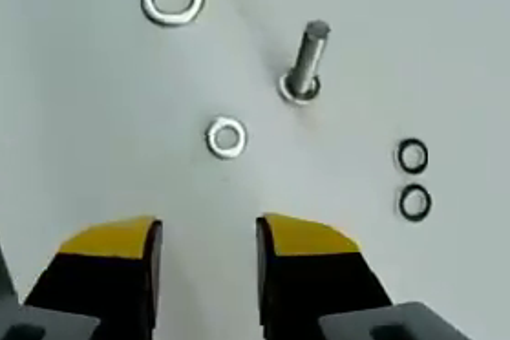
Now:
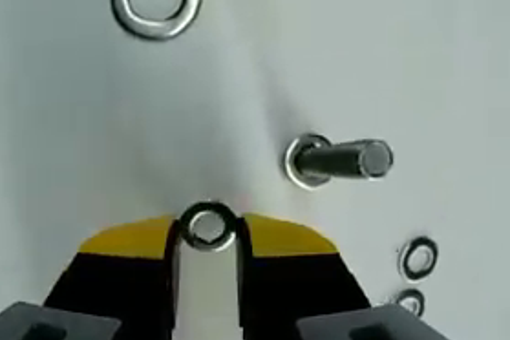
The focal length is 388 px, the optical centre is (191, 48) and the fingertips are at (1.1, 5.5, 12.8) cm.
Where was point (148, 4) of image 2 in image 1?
[168, 4]
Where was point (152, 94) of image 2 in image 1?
[180, 62]
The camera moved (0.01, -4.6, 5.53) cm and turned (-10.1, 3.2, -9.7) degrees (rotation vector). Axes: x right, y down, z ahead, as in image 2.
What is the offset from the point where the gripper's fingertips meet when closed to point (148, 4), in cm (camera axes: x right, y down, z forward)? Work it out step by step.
In image 1: (168, 4)
Lens distortion: small
With the camera's turn undone = (168, 4) rotated by (10.1, -3.2, 9.7) degrees = (159, -73)
Disparity in y = -73 - 4 = -77 px
Pixels from centre = -73 - 48 = -121 px
Depth = (focal length · move down - pixels from centre · move ahead) / disparity = (388 · (-4.6) - (-121) · 5.53) / (-77) = (-1784.8 - (-669.13)) / (-77) = -1115.67 / (-77) = 14.5 cm
Right of the camera = (x - centre x) · depth / focal length = (148 - 191) · 14.5 / 388 = -1.6 cm
Down from the camera = (y - centre y) · depth / focal length = (4 - 48) · 14.5 / 388 = -1.6 cm
Offset = (right, down, depth) - fingertips = (-1.6, -1.6, 14.5) - (1.1, 5.5, 12.8) = (-2.7, -7.1, 1.7) cm
Is that point where the fingertips would close? no
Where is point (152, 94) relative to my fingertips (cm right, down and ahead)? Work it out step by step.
In image 1: (180, 62)
Lens distortion: small
With the camera's turn undone = (180, 62) rotated by (10.1, -3.2, 9.7) degrees = (162, -10)
Disparity in y = -10 - 94 = -104 px
Pixels from centre = -10 - 48 = -58 px
Depth = (focal length · move down - pixels from centre · move ahead) / disparity = (388 · (-4.6) - (-58) · 5.53) / (-104) = (-1784.8 - (-320.74)) / (-104) = -1464.06 / (-104) = 14.1 cm
Right of the camera = (x - centre x) · depth / focal length = (152 - 191) · 14.1 / 388 = -1.4 cm
Down from the camera = (y - centre y) · depth / focal length = (94 - 48) · 14.1 / 388 = 1.7 cm
Offset = (right, down, depth) - fingertips = (-1.4, 1.7, 14.1) - (1.1, 5.5, 12.8) = (-2.5, -3.8, 1.3) cm
Is that point where the fingertips would close? no
